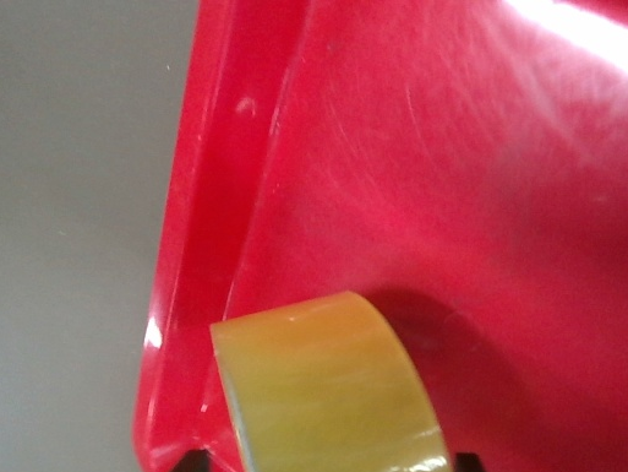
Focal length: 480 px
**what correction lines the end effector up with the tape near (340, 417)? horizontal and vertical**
3mm to the right and 28mm up

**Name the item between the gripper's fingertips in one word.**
Tape

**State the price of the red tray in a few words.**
Can't tell from the photo

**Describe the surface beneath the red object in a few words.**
A plain grey surface

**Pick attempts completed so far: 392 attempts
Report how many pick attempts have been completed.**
392 attempts

